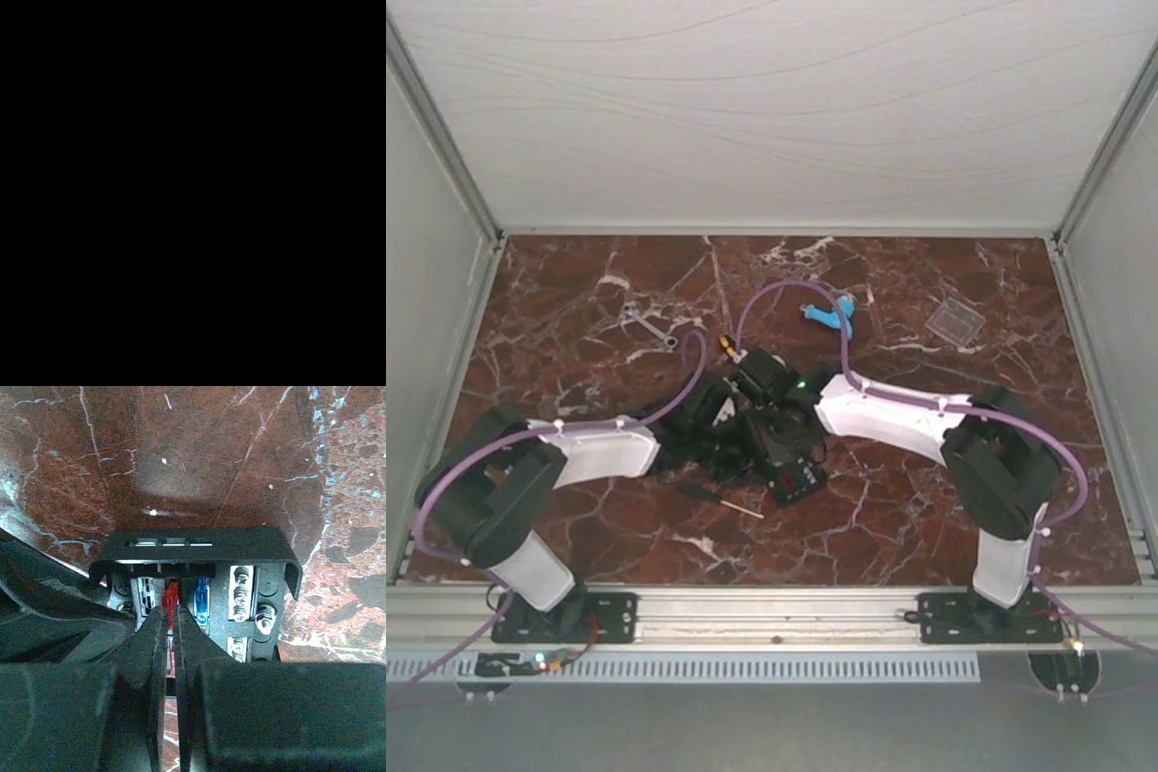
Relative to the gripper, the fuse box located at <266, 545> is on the right.
